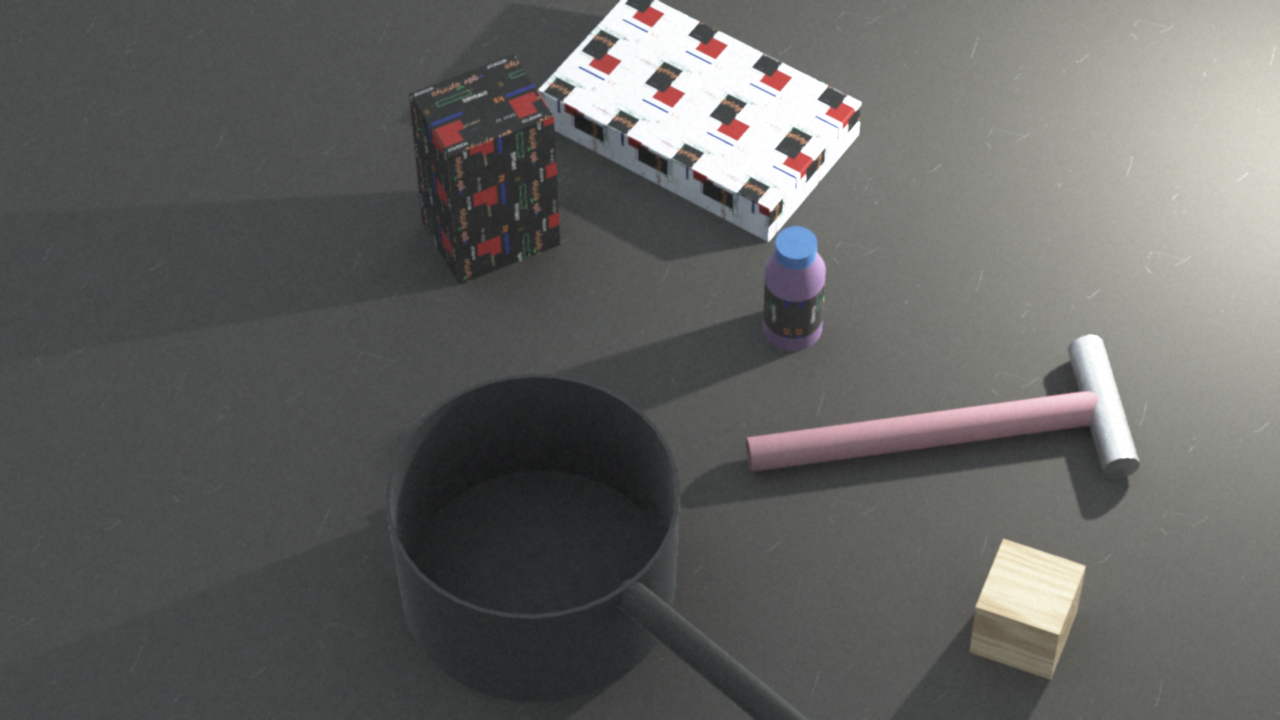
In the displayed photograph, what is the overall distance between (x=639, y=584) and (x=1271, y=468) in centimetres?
49.8

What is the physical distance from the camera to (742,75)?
8.274ft

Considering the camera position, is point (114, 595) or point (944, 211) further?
point (944, 211)

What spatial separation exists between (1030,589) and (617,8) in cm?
62.5

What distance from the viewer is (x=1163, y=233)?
8.122 ft

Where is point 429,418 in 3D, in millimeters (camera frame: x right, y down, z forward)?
(-145, 40, 2242)

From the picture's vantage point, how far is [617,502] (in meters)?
2.330

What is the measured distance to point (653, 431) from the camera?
2233mm

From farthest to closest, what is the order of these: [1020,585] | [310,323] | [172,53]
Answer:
[172,53]
[310,323]
[1020,585]

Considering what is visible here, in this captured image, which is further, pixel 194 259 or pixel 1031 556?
pixel 194 259

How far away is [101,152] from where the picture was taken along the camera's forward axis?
253.4 cm

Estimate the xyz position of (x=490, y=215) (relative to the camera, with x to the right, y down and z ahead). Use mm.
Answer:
(-111, -107, 2406)

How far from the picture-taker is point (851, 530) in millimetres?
2319

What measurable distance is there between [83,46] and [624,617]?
2.415ft

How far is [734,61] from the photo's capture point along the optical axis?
253.1 centimetres

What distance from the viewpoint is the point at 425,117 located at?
2352 millimetres

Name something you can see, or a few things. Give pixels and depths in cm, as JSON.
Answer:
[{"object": "cube", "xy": [1026, 609], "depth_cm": 220.8}, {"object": "hammer", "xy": [973, 424], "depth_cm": 234.4}]

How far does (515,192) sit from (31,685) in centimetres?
50.3
